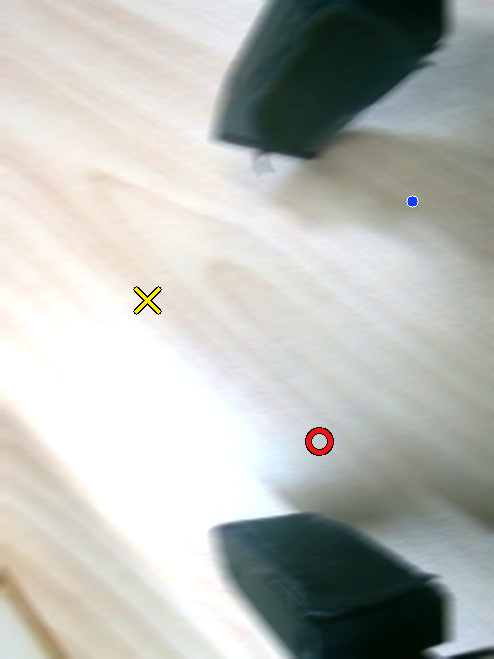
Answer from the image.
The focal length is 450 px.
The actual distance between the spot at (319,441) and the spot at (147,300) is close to six centimetres.
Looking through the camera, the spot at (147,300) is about twelve centimetres away.
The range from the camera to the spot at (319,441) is ten centimetres.
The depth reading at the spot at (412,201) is nine centimetres.
